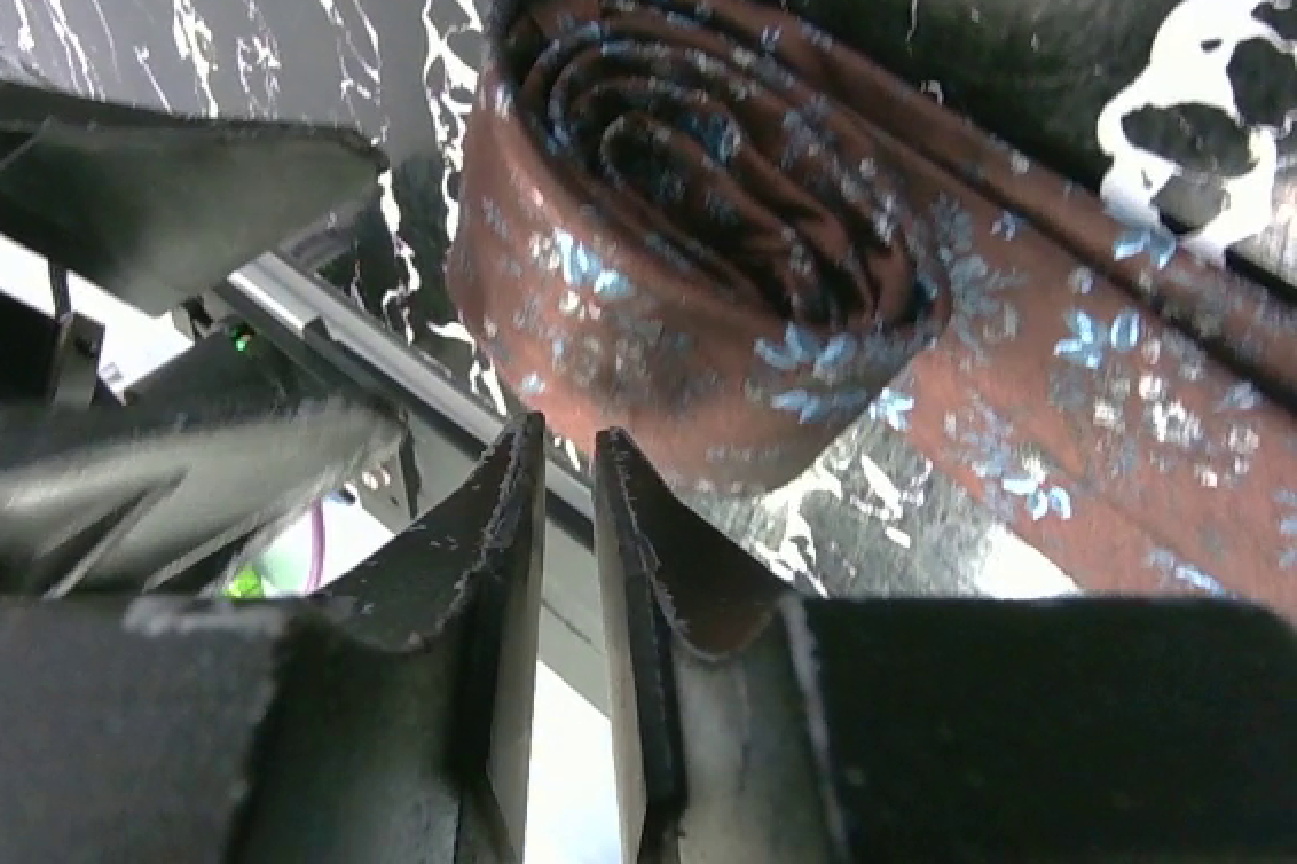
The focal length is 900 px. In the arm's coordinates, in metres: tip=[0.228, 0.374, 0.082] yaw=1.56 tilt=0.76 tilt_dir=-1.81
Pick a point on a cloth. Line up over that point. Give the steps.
Cloth: at (734, 244)
Going straight down, the gripper lands at: (594, 413)
Offset right in the image ≈ 0.010 m
Offset up in the image ≈ 0.028 m
Image right, in the arm's axes = (cos(yaw), sin(yaw)) = (cos(1.56), sin(1.56)) = (0.011, 1.000)
Image up, in the arm's axes = (-sin(yaw), cos(yaw)) = (-1.000, 0.011)
Move = offset right * image right + offset up * image up = 0.010 * (0.011, 1.000) + 0.028 * (-1.000, 0.011) = (-0.028, 0.010) m
Goal = tip + move = (0.228, 0.374) + (-0.028, 0.010) = (0.200, 0.384) m
Length of the move = sqrt((-0.028)^2 + 0.010^2) = 0.030 m
Lined up before moving (within 0.02 m)? 0.030 >= 0.02, so no
